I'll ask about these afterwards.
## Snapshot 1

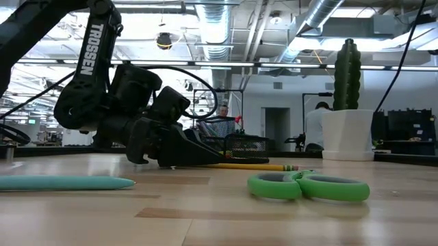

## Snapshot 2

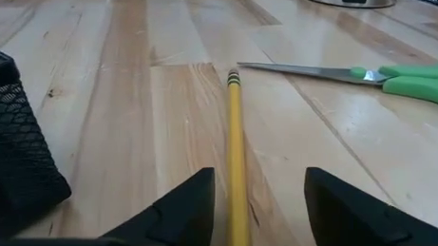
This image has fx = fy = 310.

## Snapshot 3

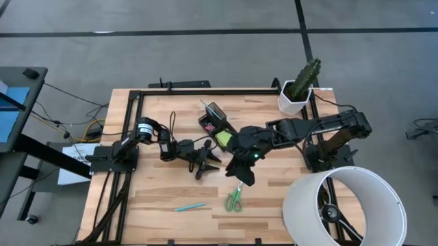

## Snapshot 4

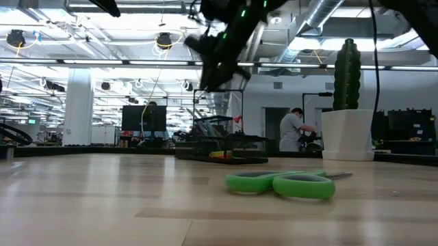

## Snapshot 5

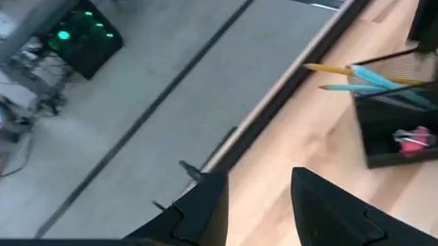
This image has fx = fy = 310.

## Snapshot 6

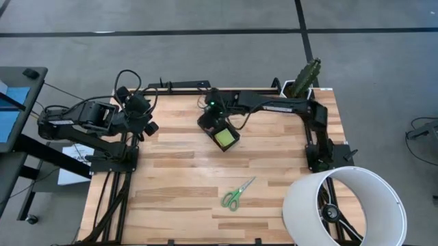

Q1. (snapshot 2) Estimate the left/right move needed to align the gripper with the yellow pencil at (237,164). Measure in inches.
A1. 0.4 in to the left.

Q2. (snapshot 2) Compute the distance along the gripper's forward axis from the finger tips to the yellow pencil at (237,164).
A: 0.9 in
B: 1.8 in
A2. A

